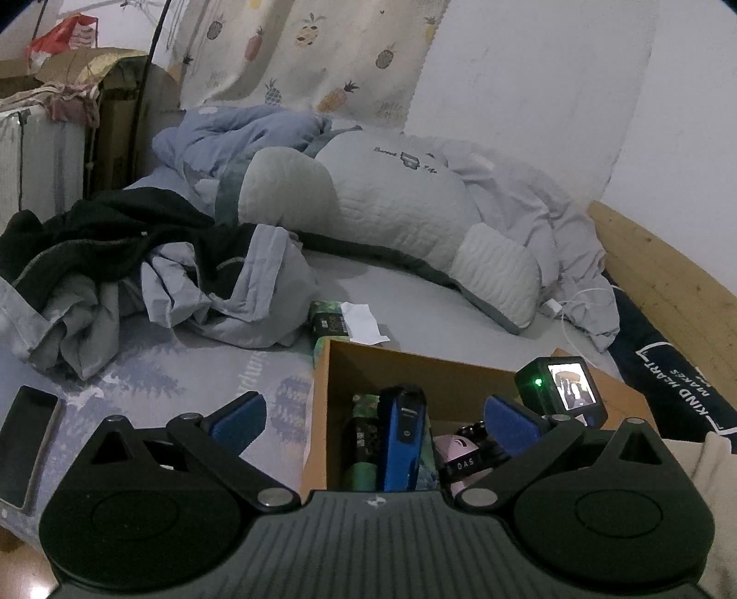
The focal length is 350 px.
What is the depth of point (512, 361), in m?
0.64
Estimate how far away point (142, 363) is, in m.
0.35
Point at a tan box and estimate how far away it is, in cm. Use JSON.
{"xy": [456, 390], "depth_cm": 40.7}
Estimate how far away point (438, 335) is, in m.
0.63
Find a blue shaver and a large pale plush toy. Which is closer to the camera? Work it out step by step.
Blue shaver: at (403, 406), depth ≈ 32.5 cm
Large pale plush toy: at (362, 192), depth ≈ 65.9 cm
Compare the depths: 32.5 < 65.9
Closer: blue shaver
